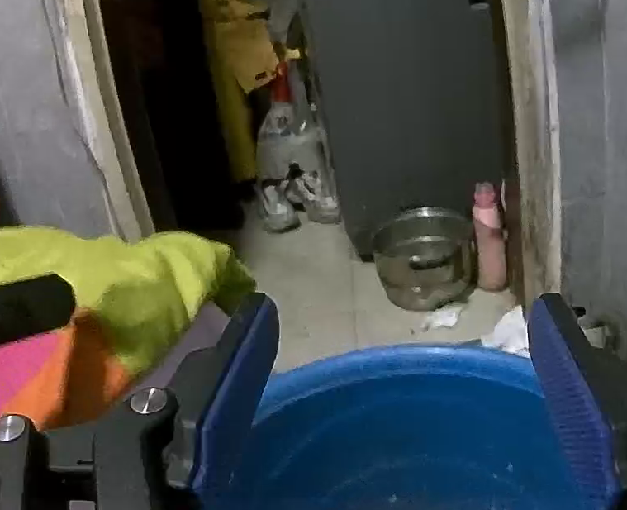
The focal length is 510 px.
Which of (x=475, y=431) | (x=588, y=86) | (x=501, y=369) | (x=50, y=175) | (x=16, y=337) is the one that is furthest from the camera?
(x=50, y=175)

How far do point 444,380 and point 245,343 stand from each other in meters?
0.267

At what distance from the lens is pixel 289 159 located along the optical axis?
163.5 centimetres

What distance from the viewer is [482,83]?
1.046 meters

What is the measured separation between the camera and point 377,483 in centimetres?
38.9

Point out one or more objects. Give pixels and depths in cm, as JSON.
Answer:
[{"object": "blue bucket", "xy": [401, 364], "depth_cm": 35.1}]

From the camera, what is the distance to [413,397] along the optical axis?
0.355 m

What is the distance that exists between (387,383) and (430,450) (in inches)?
2.90

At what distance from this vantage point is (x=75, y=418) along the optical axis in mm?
207

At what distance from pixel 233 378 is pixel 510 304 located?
99.4 cm

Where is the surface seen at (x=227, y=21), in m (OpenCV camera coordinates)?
(-0.303, -0.749, 1.528)

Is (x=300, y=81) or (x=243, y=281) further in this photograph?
(x=300, y=81)

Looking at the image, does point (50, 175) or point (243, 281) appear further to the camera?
point (50, 175)

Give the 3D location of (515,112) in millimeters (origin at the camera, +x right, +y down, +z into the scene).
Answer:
(328, -230, 761)

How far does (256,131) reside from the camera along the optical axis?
1711 millimetres

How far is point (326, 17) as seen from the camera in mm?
989

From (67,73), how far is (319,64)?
1.769ft

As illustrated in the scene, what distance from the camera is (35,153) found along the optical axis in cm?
78.4
